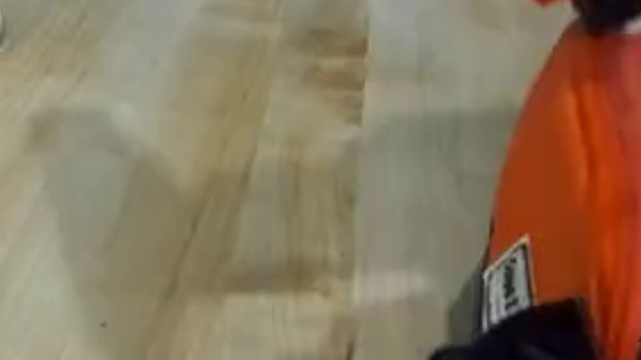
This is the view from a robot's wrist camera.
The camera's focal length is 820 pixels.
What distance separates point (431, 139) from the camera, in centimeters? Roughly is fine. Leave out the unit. 39
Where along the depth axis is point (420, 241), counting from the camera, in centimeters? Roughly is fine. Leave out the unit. 33
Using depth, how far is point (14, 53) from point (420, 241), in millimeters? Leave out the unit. 213
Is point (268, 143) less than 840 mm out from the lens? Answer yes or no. yes
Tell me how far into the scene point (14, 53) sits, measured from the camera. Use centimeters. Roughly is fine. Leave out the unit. 41
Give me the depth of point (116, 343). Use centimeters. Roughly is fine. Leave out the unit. 28
